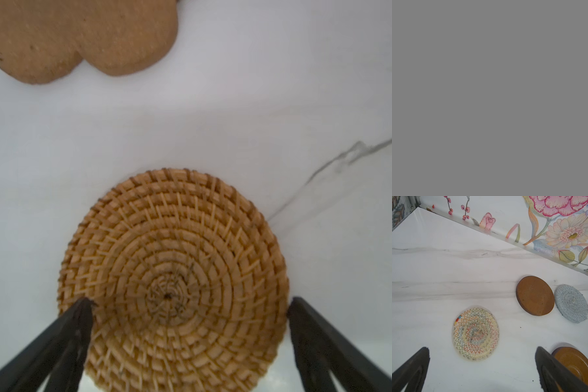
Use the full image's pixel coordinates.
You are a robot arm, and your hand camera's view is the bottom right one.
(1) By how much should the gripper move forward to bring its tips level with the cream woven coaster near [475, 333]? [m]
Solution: Close to 0.113 meters.
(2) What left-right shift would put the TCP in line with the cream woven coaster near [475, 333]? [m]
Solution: Around 0.014 meters left.
